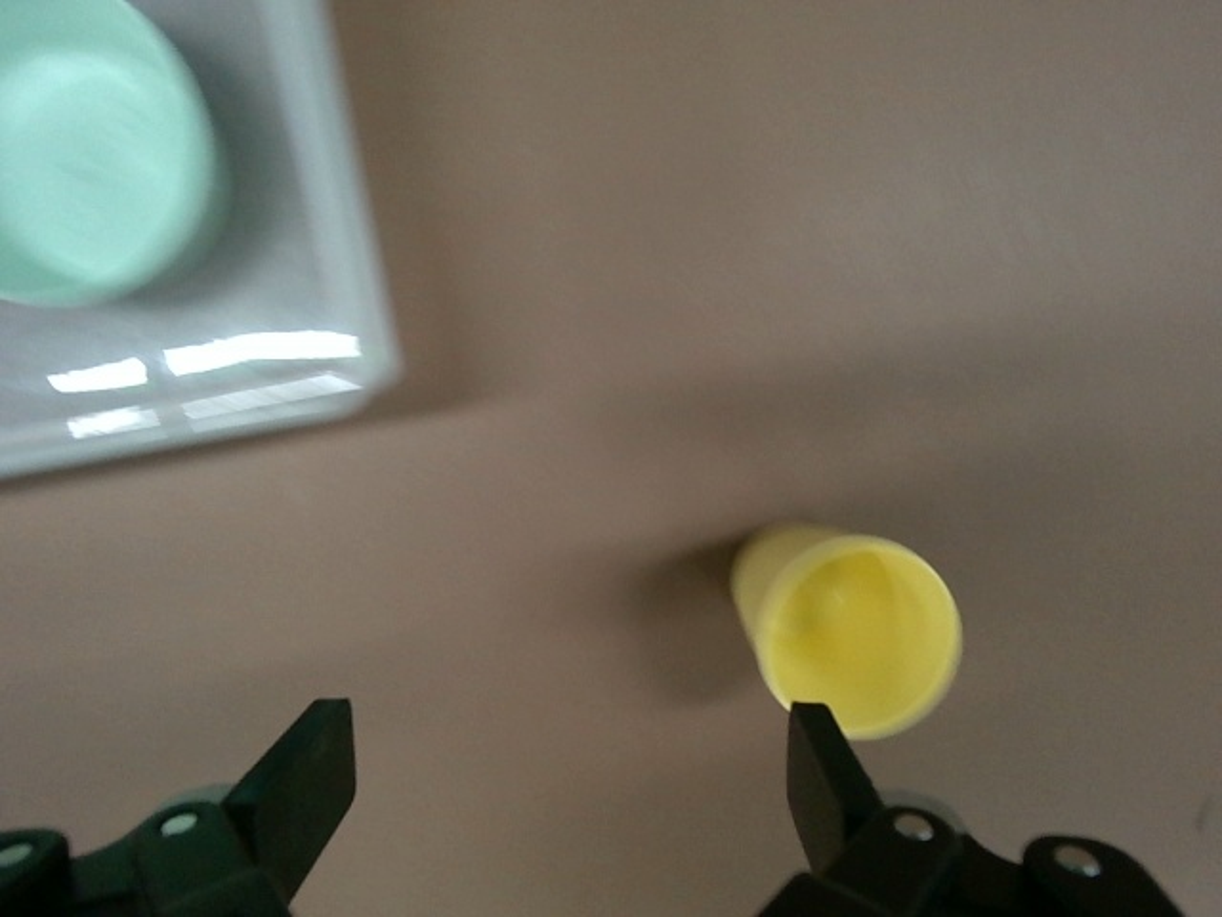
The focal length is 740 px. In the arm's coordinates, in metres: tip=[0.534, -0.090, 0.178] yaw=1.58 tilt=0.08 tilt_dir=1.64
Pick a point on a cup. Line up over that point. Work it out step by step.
Cup: at (850, 629)
Where the gripper would land: (564, 569)
Offset right in the picture ≈ 0.126 m
Offset up in the picture ≈ -0.025 m
Picture right, in the arm's axes = (cos(yaw), sin(yaw)) = (cos(1.58), sin(1.58)) = (-0.009, 1.000)
Picture up, in the arm's axes = (-sin(yaw), cos(yaw)) = (-1.000, -0.009)
Move = offset right * picture right + offset up * picture up = 0.126 * (-0.009, 1.000) + (-0.025) * (-1.000, -0.009) = (0.024, 0.126) m
Target = tip + move = (0.534, -0.090) + (0.024, 0.126) = (0.558, 0.036) m
Length of the move = sqrt(0.024^2 + 0.126^2) = 0.128 m
Already lined up (within 0.02 m)? 0.128 >= 0.02, so no
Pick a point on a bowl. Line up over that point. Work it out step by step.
Bowl: at (86, 172)
Where the gripper would land: (564, 569)
Offset right in the picture ≈ -0.197 m
Offset up in the picture ≈ 0.177 m
Picture right, in the arm's axes = (cos(yaw), sin(yaw)) = (cos(1.58), sin(1.58)) = (-0.009, 1.000)
Picture up, in the arm's axes = (-sin(yaw), cos(yaw)) = (-1.000, -0.009)
Move = offset right * picture right + offset up * picture up = -0.197 * (-0.009, 1.000) + 0.177 * (-1.000, -0.009) = (-0.175, -0.199) m
Target = tip + move = (0.534, -0.090) + (-0.175, -0.199) = (0.359, -0.289) m
Length of the move = sqrt((-0.175)^2 + (-0.199)^2) = 0.265 m
Already lined up (within 0.02 m)? 0.265 >= 0.02, so no
